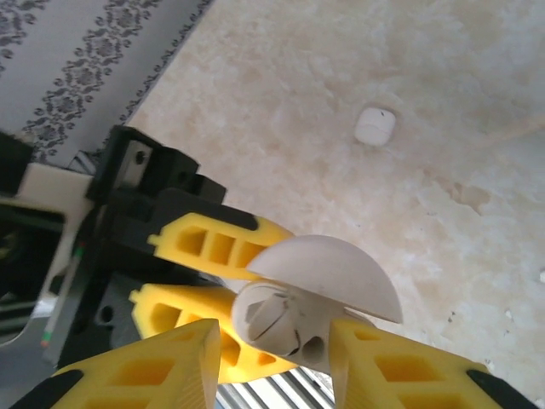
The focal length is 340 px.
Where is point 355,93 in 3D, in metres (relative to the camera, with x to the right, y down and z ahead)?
(0.111, -0.154, 0.449)

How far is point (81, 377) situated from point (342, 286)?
0.070m

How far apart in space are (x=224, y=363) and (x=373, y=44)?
459mm

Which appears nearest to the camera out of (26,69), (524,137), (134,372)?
(134,372)

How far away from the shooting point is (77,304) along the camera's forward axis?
0.435 ft

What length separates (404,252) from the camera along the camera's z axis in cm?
38.9

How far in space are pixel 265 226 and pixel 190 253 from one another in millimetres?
31

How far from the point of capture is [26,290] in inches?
4.92

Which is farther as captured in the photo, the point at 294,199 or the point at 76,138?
the point at 76,138

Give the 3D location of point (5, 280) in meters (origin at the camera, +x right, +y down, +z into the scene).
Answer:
(-0.095, 0.026, 0.118)

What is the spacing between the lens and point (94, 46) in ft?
1.809

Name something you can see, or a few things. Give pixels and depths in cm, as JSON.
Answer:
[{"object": "case", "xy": [300, 331], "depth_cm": 10.1}]

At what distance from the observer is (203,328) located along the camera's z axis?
0.082 m

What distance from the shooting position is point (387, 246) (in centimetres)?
39.7

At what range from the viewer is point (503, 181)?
0.364 meters

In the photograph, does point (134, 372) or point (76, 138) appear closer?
point (134, 372)

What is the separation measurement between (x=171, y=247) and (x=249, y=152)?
381 mm

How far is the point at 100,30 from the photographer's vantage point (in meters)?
0.544
